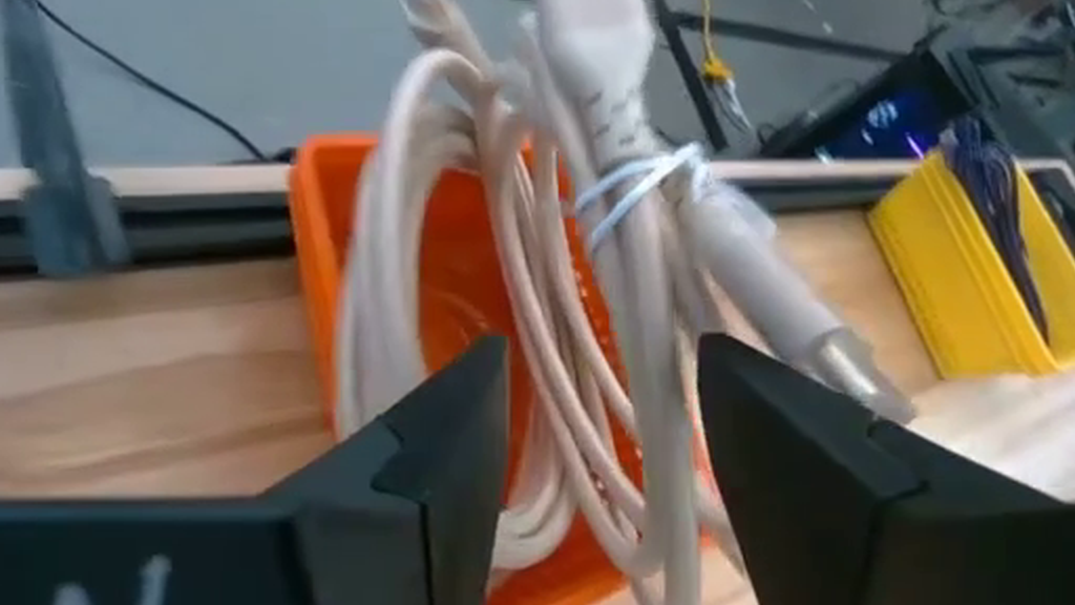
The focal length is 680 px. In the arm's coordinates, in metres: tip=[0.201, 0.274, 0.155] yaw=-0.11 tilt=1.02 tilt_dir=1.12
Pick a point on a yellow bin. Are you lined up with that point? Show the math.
Yellow bin: at (968, 307)
Spot straight below the gripper: (343, 540)
Error right in the image ≈ 0.358 m
Error up in the image ≈ 0.162 m
Image right, in the arm's axes = (cos(yaw), sin(yaw)) = (cos(-0.11), sin(-0.11)) = (0.994, -0.110)
Image up, in the arm's axes = (-sin(yaw), cos(yaw)) = (0.110, 0.994)
Move = error right * image right + error up * image up = 0.358 * (0.994, -0.110) + 0.162 * (0.110, 0.994) = (0.374, 0.122) m
Target = tip + move = (0.201, 0.274) + (0.374, 0.122) = (0.575, 0.396) m
Distance to move = sqrt(0.374^2 + 0.122^2) = 0.393 m
Lined up (within 0.02 m)? 0.393 >= 0.02, so no
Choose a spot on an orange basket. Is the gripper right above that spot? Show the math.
Orange basket: at (576, 578)
Spot straight below the gripper: (343, 540)
Error right in the image ≈ 0.057 m
Error up in the image ≈ -0.015 m
Image right, in the arm's axes = (cos(yaw), sin(yaw)) = (cos(-0.11), sin(-0.11)) = (0.994, -0.110)
Image up, in the arm's axes = (-sin(yaw), cos(yaw)) = (0.110, 0.994)
Move = error right * image right + error up * image up = 0.057 * (0.994, -0.110) + (-0.015) * (0.110, 0.994) = (0.055, -0.021) m
Target = tip + move = (0.201, 0.274) + (0.055, -0.021) = (0.256, 0.253) m
Distance to move = sqrt(0.055^2 + (-0.021)^2) = 0.059 m
Lined up (within 0.02 m)? 0.059 >= 0.02, so no
